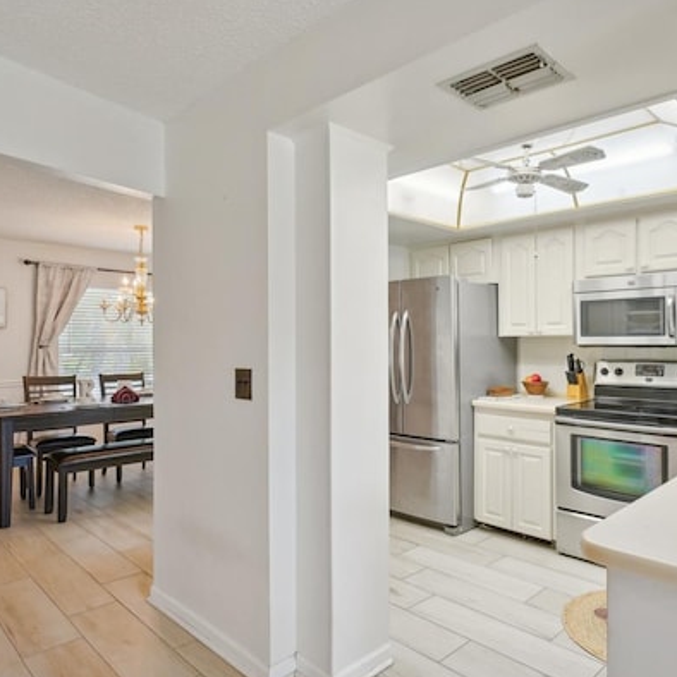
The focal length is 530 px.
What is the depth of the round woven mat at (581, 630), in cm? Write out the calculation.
Endpoints: (602, 590), (602, 662)
Physical span ~ 33.3 cm
Apparent span = 662 - 590 = 72 px
Depth = focal length * physical span / apparent span = 530 * 33.3 / 72 = 245.1 cm
